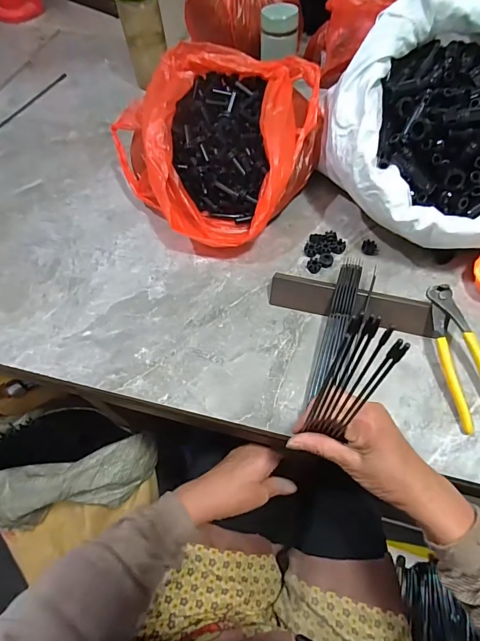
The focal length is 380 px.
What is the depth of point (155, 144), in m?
0.497
